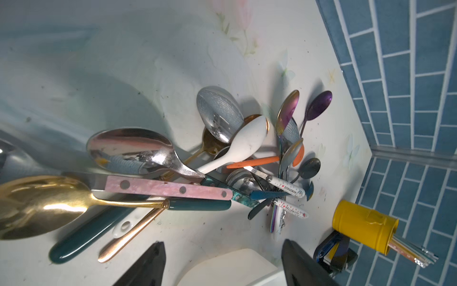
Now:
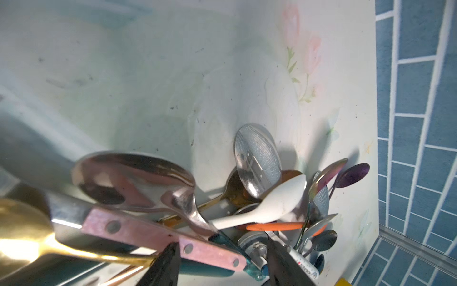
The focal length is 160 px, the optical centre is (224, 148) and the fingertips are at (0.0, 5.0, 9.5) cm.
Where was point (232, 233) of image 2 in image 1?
[221, 178]
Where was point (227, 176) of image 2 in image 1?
[201, 134]
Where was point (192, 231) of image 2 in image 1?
[186, 180]
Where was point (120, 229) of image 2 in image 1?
[131, 186]
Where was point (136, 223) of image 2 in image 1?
[141, 180]
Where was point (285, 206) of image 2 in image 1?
[251, 142]
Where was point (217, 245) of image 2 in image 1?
[207, 185]
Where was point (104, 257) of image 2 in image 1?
[130, 204]
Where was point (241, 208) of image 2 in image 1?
[217, 154]
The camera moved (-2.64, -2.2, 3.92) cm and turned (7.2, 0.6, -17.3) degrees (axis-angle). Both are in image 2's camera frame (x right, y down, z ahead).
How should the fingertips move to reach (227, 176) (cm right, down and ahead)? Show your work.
Match in image 1: (201, 134)
Lens distortion: small, but non-square pixels can throw off triangulation
Depth ≈ 12.9 cm
Right of the camera ≈ 0.2 cm
Down from the camera ≈ 2.1 cm
From the fingertips = (right, down, depth) - fingertips = (0.2, 2.1, 12.9) - (0.0, 5.0, 9.5) = (0.2, -2.9, 3.4) cm
Between the fingers? no
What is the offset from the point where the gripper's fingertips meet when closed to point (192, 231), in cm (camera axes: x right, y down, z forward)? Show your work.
Match in image 1: (186, 180)
Lens distortion: small
With the camera's turn undone = (186, 180) rotated by (-7.2, -0.6, 17.3) degrees = (172, 188)
Shift in y = 188 - 231 = -43 px
Pixels from centre = 188 - 148 = 40 px
Depth = (focal length · move down - pixels from centre · move ahead) / shift = (160 · (-2.2) - 40 · 3.92) / (-43) = (-352 - 156.8) / (-43) = -508.8 / (-43) = 11.8 cm
Right of the camera ≈ -2.4 cm
Down from the camera ≈ 5.7 cm
From the fingertips = (right, down, depth) - fingertips = (-2.4, 5.7, 11.8) - (0.0, 5.0, 9.5) = (-2.4, 0.7, 2.3) cm
Between the fingers? no
